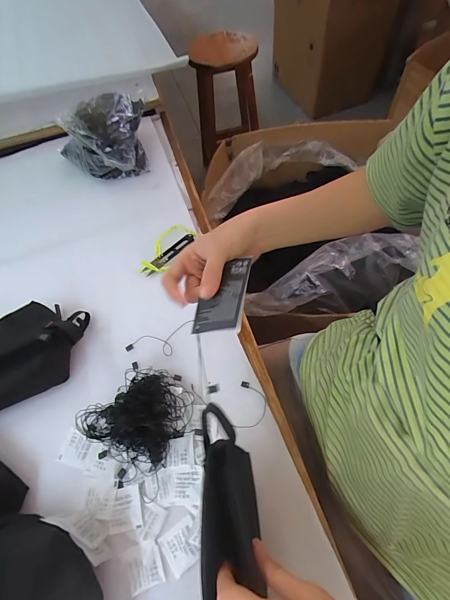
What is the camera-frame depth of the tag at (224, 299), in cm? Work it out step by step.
Edge pixels: (251, 258), (192, 333)
Physical span across the line of sight ≈ 9.3 cm
Span in the image = √((251 − 192)² + (333 − 258)²) = 95 px
Focal length ≈ 320 px
Distance from the camera = focal length × physical span ÷ span in the image = 320 × 9.3 ÷ 95 = 31.3 cm
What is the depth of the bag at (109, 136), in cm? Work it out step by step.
Edge pixels: (60, 152), (145, 152)
Physical span across the line of sight ≈ 16.6 cm
Span in the image = 145 − 60 = 85 px
Distance from the camera = focal length × physical span ÷ span in the image = 320 × 16.6 ÷ 85 = 62.5 cm
